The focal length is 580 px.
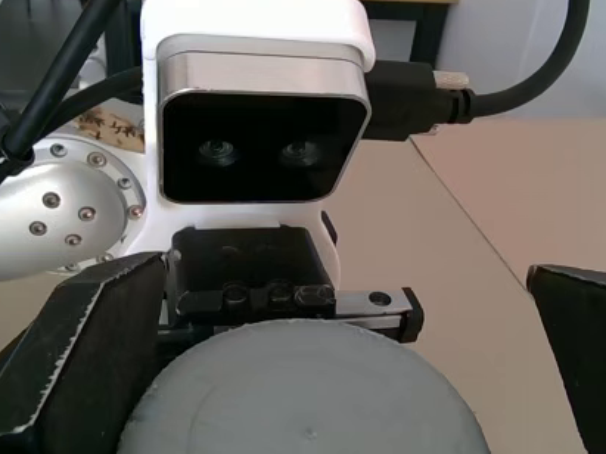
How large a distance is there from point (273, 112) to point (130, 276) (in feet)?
0.149

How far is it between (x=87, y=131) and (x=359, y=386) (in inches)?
6.02

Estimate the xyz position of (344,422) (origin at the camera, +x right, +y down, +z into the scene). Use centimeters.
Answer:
(0.6, 2.7, 8.1)

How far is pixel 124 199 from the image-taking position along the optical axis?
0.208m

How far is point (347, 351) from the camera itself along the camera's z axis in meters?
0.092

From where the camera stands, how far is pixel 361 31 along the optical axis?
11.6 centimetres

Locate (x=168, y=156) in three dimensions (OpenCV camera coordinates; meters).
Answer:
(-0.027, -0.014, 0.117)

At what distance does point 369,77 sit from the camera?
12.9cm

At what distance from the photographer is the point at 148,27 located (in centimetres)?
10.9

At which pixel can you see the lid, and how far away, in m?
(305, 448), 0.077 m

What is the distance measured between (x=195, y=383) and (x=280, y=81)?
56 millimetres

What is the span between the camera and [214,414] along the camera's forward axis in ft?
0.264

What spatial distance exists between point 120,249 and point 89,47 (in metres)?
0.110

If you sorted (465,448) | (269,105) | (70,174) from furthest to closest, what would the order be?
(70,174) → (269,105) → (465,448)

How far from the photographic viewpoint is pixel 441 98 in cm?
13.6

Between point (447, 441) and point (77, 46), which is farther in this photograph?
point (77, 46)

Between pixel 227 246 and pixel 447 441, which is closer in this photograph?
pixel 447 441

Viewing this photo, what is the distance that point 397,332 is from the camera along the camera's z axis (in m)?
0.142
